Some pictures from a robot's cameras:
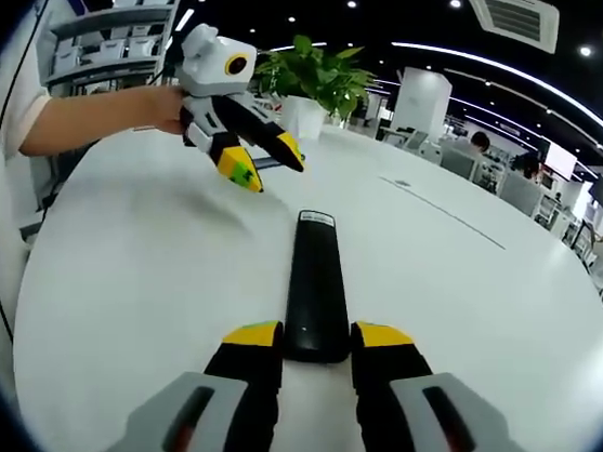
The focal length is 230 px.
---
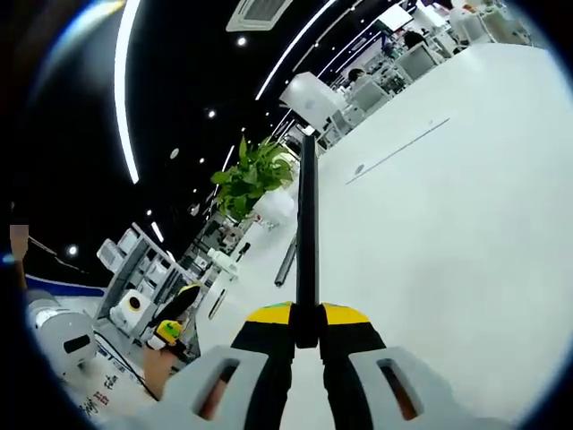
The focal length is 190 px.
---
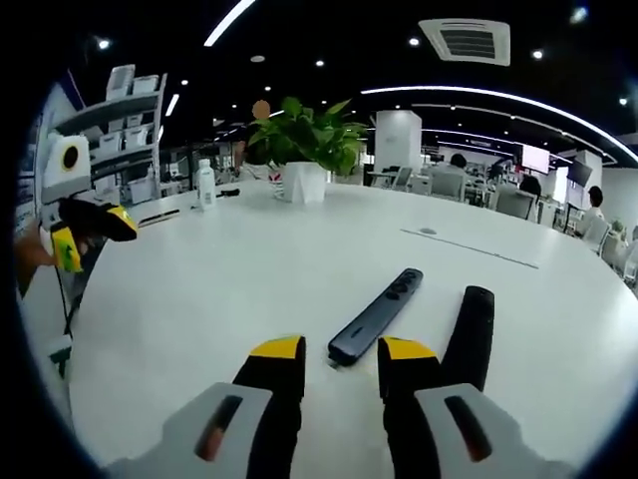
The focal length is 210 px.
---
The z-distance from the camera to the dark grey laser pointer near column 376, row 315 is 0.163 m.
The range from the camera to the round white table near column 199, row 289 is 0.199 m.
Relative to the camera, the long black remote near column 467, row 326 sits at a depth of 0.141 m.
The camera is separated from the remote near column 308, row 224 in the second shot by 0.111 m.
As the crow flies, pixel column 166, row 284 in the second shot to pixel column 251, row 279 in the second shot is 2.141 m.
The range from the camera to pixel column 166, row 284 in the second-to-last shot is 1.847 m.
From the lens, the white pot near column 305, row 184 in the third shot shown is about 0.613 m away.
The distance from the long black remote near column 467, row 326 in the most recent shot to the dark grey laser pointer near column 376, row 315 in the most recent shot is 0.080 m.
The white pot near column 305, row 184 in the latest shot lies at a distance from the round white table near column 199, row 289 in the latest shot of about 0.480 m.
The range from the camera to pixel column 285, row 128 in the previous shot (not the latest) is 5.125 m.
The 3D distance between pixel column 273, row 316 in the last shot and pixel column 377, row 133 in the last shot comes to 6.000 m.
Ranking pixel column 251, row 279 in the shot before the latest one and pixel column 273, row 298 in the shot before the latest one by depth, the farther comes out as pixel column 251, row 279 in the shot before the latest one.
